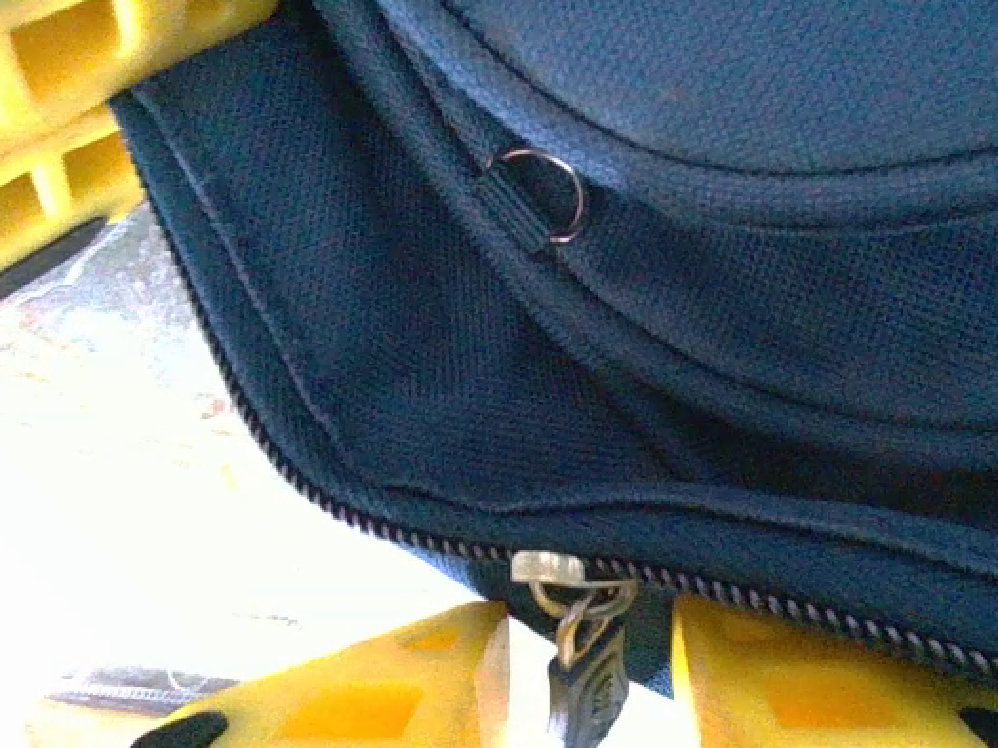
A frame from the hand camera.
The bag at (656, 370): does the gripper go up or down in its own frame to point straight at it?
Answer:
You'd move up.
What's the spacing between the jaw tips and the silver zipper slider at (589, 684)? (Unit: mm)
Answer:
My estimate: 8 millimetres.
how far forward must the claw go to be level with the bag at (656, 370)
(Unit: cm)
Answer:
Around 0.7 centimetres to go.
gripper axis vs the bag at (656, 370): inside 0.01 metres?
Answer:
no
